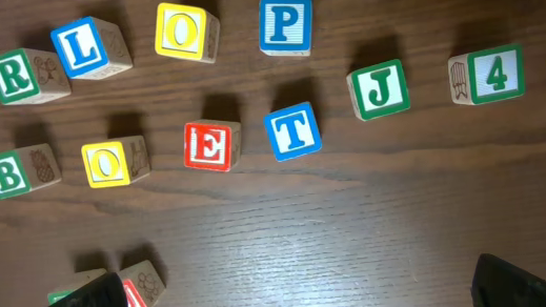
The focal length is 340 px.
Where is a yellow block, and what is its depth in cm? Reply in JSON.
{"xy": [181, 19], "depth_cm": 20.1}
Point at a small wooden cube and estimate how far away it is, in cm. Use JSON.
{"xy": [20, 170], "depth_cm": 23.1}
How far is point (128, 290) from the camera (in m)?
0.24
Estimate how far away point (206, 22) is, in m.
0.20
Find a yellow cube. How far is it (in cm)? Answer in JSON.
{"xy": [116, 160], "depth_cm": 22.4}
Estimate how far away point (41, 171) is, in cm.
24.5
